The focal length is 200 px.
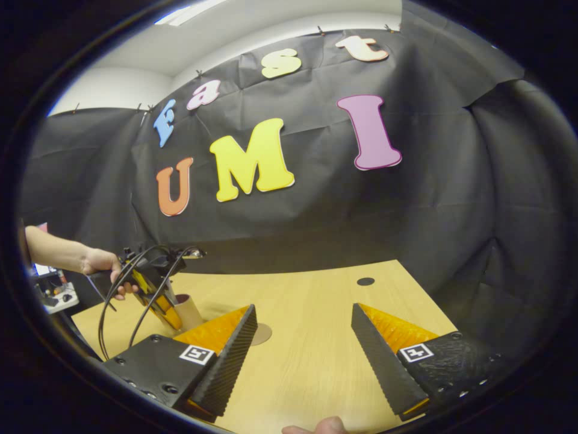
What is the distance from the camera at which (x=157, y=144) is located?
3.111ft

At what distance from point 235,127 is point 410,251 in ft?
2.856

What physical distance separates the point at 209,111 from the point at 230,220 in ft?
2.129

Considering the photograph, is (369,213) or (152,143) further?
(152,143)

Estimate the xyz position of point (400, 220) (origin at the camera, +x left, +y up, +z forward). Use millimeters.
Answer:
(-352, -10, 544)

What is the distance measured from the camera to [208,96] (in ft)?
2.580

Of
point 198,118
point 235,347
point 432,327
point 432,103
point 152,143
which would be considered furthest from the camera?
point 152,143

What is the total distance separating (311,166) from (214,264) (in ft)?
2.033

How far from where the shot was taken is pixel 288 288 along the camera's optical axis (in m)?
0.573

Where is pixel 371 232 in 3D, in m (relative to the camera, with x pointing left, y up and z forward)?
(-0.265, -0.056, 0.585)

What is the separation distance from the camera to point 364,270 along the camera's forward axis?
57.7 cm

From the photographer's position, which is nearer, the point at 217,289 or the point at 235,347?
the point at 235,347

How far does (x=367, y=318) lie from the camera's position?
0.105 m

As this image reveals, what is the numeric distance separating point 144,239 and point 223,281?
0.759m

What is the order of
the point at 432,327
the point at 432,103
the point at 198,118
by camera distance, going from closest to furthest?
1. the point at 432,327
2. the point at 432,103
3. the point at 198,118

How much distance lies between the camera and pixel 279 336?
1.090 ft

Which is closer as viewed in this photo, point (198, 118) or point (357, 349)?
point (357, 349)

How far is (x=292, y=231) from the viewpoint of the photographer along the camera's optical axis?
0.662 metres

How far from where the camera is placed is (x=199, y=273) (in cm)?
85.0

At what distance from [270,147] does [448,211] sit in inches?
26.51

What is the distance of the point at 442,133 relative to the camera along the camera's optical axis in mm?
441

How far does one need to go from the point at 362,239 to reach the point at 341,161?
290 millimetres

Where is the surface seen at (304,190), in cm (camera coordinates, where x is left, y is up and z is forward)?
(-5.1, 9.9, 62.3)
